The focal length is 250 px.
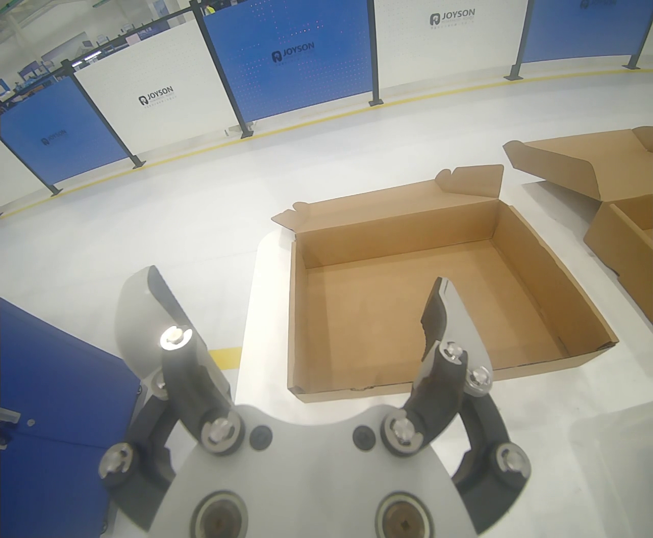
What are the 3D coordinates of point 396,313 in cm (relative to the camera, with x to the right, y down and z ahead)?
(11.0, 6.1, 33.4)

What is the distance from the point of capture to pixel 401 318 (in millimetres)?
327

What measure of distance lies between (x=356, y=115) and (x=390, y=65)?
0.587m

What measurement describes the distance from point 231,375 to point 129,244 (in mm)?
1545

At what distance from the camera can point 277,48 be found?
7.435 ft

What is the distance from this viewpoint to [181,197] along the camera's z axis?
2227mm

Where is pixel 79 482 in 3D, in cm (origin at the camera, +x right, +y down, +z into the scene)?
(-81.7, 74.0, 73.6)

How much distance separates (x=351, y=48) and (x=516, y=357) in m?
3.037

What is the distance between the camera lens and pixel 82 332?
1.407 meters

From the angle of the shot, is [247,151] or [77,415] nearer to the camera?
[77,415]

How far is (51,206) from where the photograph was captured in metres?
2.892

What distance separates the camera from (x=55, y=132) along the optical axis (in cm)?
260.5

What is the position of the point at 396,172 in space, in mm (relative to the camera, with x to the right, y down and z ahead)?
(592, -708, 1783)

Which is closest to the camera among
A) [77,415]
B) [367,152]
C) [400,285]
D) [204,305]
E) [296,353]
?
[296,353]

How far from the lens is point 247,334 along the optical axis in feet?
1.173

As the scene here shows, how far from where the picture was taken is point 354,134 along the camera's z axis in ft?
7.595

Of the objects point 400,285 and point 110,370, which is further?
point 110,370

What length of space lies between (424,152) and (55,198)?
452.7 cm

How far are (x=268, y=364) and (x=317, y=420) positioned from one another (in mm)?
94

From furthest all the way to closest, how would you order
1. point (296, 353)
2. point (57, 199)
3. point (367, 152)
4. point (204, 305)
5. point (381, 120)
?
point (57, 199), point (381, 120), point (367, 152), point (204, 305), point (296, 353)

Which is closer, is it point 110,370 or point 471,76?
point 110,370

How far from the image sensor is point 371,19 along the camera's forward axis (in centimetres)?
211.0

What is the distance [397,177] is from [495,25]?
82.29 inches
